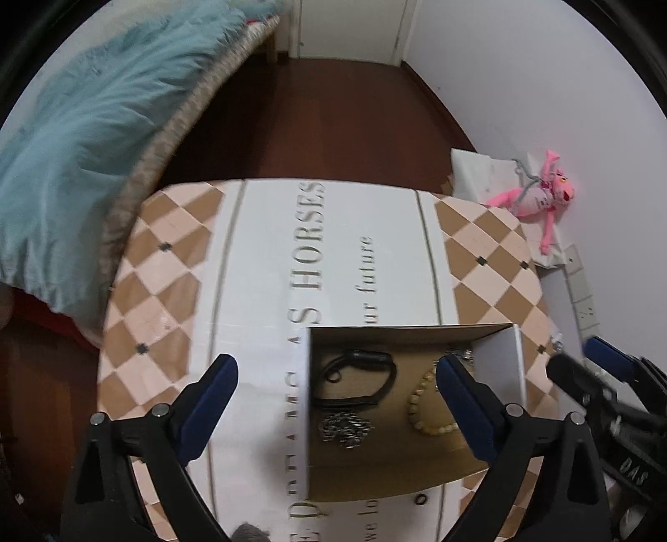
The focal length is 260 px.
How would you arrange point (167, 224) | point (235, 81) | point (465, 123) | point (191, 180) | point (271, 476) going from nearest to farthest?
point (271, 476) < point (167, 224) < point (191, 180) < point (465, 123) < point (235, 81)

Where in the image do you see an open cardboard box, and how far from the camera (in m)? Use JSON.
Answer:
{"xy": [498, 367], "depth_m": 0.188}

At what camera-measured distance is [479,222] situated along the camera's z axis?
30.8 centimetres

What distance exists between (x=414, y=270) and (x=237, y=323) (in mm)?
189

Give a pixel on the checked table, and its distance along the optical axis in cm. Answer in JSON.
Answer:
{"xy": [167, 300], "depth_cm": 22.5}

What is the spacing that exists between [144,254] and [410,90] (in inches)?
73.83

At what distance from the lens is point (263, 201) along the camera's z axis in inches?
11.15

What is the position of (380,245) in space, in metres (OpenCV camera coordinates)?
(0.049, -0.041, 0.274)

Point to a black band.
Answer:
[359,377]

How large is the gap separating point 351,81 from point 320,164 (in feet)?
3.150

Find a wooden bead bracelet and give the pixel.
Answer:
(430, 411)

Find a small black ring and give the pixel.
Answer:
(422, 498)

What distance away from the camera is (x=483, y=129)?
88.0cm

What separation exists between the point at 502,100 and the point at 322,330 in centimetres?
118.5

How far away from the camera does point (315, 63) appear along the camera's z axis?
56.09 inches

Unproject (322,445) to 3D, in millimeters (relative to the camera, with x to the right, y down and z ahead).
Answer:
(-12, 140, 189)

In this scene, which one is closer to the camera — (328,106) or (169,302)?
(169,302)

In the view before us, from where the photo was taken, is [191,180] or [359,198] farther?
[191,180]

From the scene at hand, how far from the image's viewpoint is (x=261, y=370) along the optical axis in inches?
8.35

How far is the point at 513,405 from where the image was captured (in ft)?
0.217

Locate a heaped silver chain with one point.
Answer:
(346, 427)

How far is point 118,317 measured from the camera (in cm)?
20.8

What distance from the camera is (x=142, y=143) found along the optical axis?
29.1 centimetres
